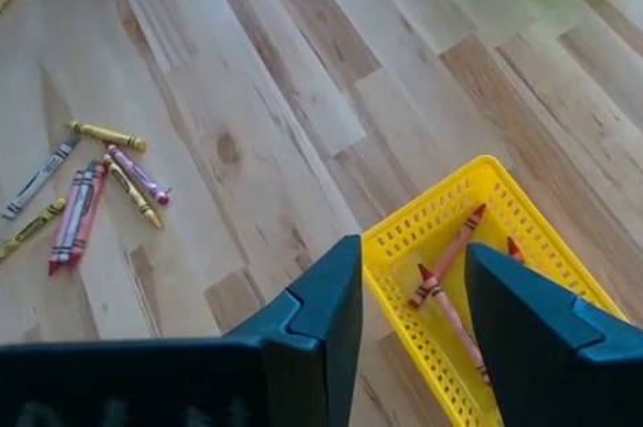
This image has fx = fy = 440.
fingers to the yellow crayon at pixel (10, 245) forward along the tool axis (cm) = 23.8
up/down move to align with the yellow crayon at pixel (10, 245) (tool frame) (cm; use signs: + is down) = 12.8
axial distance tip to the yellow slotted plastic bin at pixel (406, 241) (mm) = 187
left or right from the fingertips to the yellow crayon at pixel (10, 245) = left
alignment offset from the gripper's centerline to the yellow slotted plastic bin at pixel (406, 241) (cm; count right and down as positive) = [0.6, 9.5]
